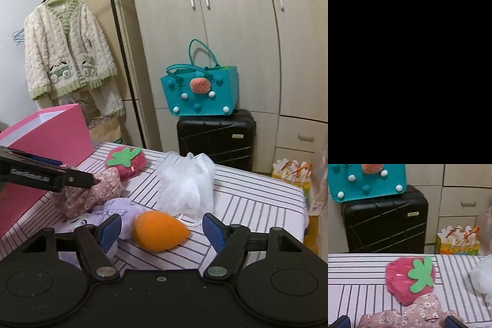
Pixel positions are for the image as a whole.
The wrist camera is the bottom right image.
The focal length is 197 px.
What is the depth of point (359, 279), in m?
0.254
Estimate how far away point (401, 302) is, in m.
0.218
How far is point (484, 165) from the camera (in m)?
0.862
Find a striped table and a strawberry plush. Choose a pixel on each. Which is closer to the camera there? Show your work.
Striped table: pixel (367, 279), depth ~ 25.4 cm
Strawberry plush: pixel (410, 279), depth ~ 20.7 cm
Depths: 20.7 < 25.4
Closer: strawberry plush
